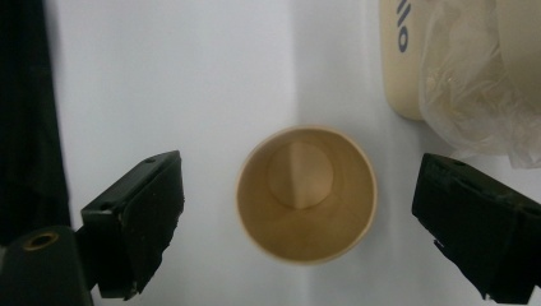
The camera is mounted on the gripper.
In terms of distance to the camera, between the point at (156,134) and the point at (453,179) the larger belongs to the point at (156,134).
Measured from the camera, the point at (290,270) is 23.0 cm away.
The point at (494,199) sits 6.2 cm from the camera.
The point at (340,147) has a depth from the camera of 16.6 cm.
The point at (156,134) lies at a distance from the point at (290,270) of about 15.9 cm.
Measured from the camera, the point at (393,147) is 21.7 cm away.
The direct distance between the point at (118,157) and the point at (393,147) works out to 22.7 cm.
